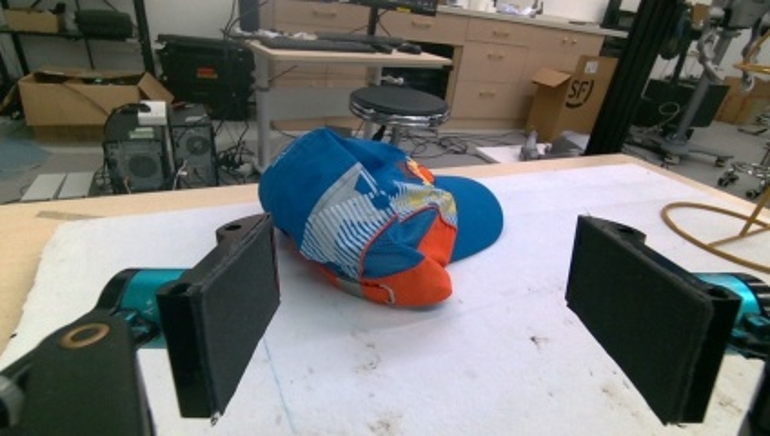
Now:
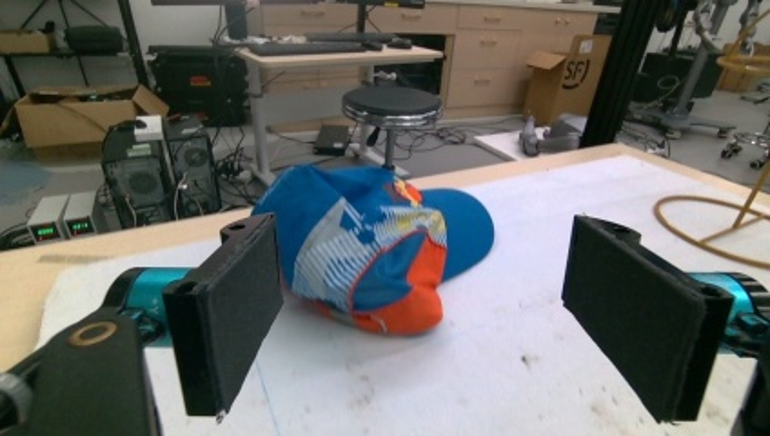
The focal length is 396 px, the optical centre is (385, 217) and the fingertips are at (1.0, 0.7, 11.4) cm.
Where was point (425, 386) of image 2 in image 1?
[433, 357]
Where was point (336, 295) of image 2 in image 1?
[347, 257]
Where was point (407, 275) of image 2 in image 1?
[418, 247]
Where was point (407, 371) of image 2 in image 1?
[415, 342]
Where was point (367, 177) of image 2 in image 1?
[381, 152]
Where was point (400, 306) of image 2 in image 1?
[411, 275]
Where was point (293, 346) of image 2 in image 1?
[297, 310]
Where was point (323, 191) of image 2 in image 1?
[340, 154]
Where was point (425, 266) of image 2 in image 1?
[435, 243]
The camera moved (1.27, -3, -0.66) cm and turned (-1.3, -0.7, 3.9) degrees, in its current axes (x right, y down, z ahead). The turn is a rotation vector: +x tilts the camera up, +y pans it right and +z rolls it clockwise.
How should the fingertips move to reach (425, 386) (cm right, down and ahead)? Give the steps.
In image 1: (433, 357)
Lens distortion: small
With the camera's turn undone = (433, 357) rotated by (1.3, 0.7, -3.9) degrees = (447, 343)
Shift in y = 343 - 386 = -43 px
Pixels from centre = 343 - 217 = 126 px
Depth = (focal length × move down - pixels from centre × move ahead) / shift = (396 × (-3) - 126 × (-0.66)) / (-43) = (-1188 - (-83.16)) / (-43) = -1104.84 / (-43) = 25.7 cm
Right of the camera = (x - centre x) × depth / focal length = (425 - 385) × 25.7 / 396 = 2.6 cm
Down from the camera = (y - centre y) × depth / focal length = (386 - 217) × 25.7 / 396 = 11.0 cm
From the fingertips = (right, down, depth) - fingertips = (2.6, 11.0, 25.7) - (1.0, 0.7, 11.4) = (1.6, 10.3, 14.3) cm
Would closing now pinch that exact spot? no
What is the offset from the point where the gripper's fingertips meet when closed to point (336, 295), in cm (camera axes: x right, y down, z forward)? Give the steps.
In image 1: (347, 257)
Lens distortion: small
With the camera's turn undone = (347, 257) rotated by (1.3, 0.7, -3.9) degrees = (354, 250)
Shift in y = 250 - 295 = -45 px
Pixels from centre = 250 - 217 = 33 px
Depth = (focal length × move down - pixels from centre × move ahead) / shift = (396 × (-3) - 33 × (-0.66)) / (-45) = (-1188 - (-21.78)) / (-45) = -1166.22 / (-45) = 25.9 cm
Right of the camera = (x - centre x) × depth / focal length = (336 - 385) × 25.9 / 396 = -3.2 cm
Down from the camera = (y - centre y) × depth / focal length = (295 - 217) × 25.9 / 396 = 5.1 cm
From the fingertips = (right, down, depth) - fingertips = (-3.2, 5.1, 25.9) - (1.0, 0.7, 11.4) = (-4.2, 4.4, 14.5) cm
Would closing now pinch that exact spot? no
